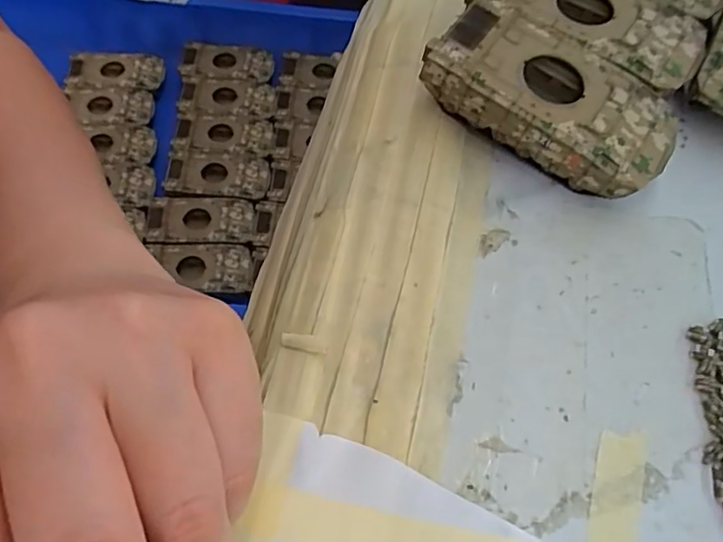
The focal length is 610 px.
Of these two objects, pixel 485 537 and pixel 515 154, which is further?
pixel 515 154

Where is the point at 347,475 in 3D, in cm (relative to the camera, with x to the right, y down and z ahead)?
(-0.4, 6.2, 18.1)

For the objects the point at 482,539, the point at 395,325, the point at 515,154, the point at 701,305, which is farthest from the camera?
the point at 515,154

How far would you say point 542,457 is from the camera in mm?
192

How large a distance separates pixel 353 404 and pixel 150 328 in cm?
8.6

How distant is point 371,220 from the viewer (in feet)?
0.743

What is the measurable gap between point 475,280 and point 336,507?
9.5cm

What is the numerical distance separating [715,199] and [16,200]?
0.884ft

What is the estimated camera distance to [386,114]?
254 mm

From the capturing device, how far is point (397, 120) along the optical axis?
0.826ft

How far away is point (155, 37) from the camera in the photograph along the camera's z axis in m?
0.677

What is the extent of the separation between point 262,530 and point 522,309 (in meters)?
0.116

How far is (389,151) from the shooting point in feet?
0.805

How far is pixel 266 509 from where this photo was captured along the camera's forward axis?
0.174 meters

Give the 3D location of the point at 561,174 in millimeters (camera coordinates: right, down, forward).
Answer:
(78, -37, 240)

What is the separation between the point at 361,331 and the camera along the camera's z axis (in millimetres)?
202

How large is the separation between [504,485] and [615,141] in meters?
0.133

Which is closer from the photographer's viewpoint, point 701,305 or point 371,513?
point 371,513

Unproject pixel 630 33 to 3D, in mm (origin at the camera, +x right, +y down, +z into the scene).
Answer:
(112, -98, 261)

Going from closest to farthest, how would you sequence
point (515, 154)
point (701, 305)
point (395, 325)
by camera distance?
point (395, 325) → point (701, 305) → point (515, 154)

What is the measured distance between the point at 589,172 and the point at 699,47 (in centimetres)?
9.0

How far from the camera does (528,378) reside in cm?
20.4
